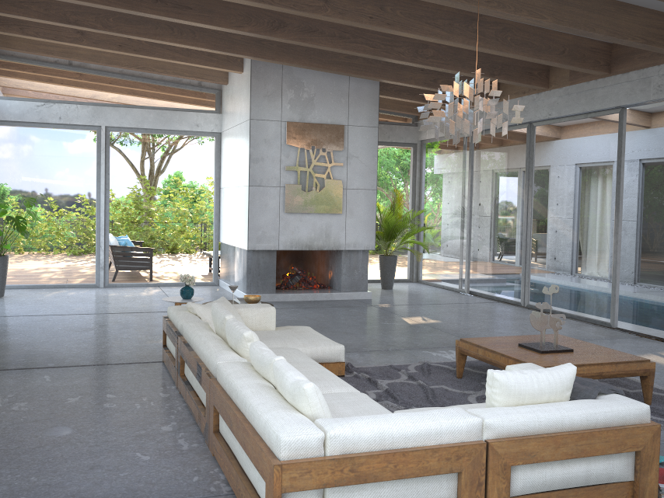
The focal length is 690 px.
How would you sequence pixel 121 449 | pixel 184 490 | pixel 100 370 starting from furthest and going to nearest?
pixel 100 370 > pixel 121 449 > pixel 184 490

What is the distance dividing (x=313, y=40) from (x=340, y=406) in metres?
5.63

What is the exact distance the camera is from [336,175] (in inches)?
413

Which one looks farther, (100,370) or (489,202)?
(489,202)

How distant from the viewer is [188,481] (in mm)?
3592

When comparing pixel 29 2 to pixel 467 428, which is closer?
pixel 467 428

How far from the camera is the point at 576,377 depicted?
12.5ft

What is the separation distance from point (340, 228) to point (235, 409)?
724cm

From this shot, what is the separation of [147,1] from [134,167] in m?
4.28

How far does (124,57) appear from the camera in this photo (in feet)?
35.4

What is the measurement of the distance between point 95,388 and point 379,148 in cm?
875

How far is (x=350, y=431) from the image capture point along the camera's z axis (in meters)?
2.90

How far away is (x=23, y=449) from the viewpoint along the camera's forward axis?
156 inches

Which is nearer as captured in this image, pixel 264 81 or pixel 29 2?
pixel 29 2

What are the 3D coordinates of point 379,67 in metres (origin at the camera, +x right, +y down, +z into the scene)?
(0.68, -2.63, 9.97)

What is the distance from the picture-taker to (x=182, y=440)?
421 centimetres

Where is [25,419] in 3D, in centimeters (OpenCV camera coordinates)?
(-202, 112, 451)

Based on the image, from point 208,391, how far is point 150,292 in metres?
7.19

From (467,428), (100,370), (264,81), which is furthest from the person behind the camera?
(264,81)

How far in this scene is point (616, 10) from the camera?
277 inches

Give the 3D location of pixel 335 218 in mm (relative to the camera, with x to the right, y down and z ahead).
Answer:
(52, -465, 10545)

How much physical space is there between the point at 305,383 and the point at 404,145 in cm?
1054

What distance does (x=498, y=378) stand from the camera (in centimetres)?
335
